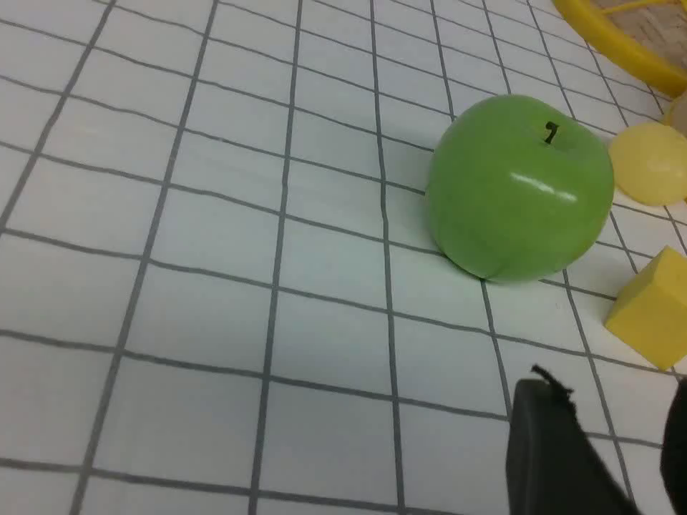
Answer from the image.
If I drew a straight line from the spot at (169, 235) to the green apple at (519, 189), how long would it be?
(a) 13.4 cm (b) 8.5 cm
a
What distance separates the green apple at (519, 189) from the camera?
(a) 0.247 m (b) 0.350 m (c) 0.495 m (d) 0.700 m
a
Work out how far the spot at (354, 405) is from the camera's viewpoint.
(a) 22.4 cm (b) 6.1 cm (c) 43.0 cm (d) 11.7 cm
a
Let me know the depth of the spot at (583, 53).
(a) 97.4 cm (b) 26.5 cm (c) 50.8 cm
c
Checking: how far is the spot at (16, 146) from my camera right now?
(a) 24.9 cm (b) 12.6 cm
a
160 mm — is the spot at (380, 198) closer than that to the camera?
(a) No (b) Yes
a
